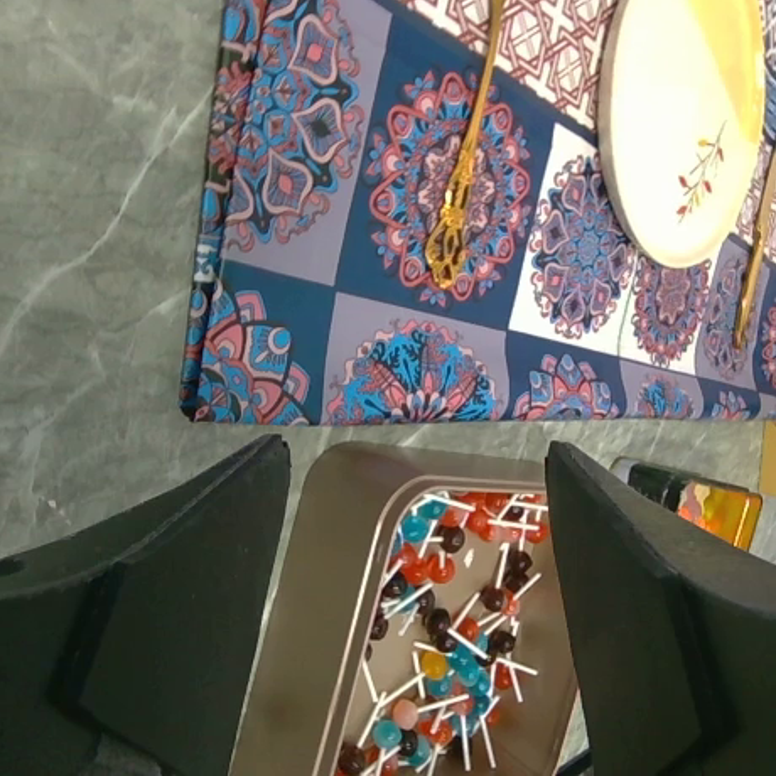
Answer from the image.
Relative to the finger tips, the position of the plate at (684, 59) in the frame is higher.
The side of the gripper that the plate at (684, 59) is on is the right.
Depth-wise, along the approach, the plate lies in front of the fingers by 34.5 cm.
